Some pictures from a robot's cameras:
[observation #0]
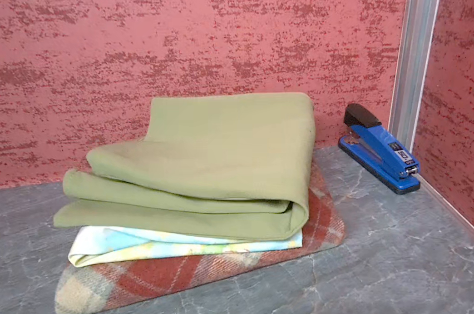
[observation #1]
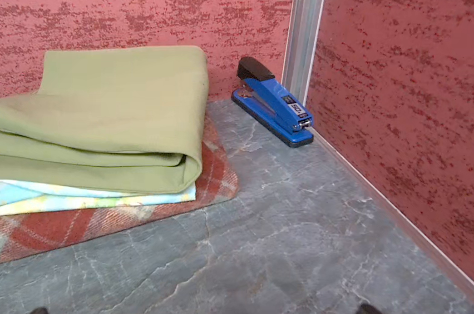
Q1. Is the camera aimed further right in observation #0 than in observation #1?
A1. no

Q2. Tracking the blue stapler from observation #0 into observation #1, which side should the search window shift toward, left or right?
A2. left

